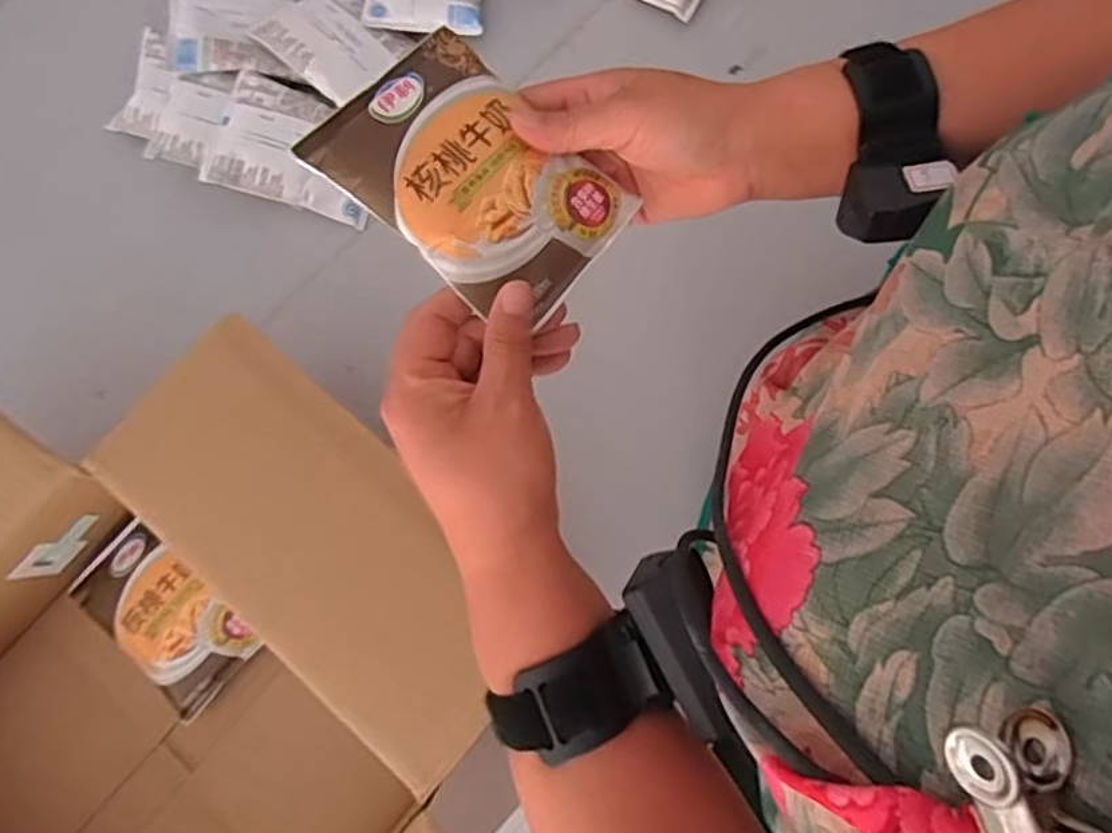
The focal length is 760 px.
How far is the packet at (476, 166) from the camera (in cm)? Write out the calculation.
Edges: (366, 88), (580, 275)
Actual size ≈ 13.0 cm
Size in pixels = √((580 - 366)² + (275 - 88)²) = 284 px
Depth = focal length × actual size / size in pixels = 760 × 13.0 / 284 = 34.8 cm
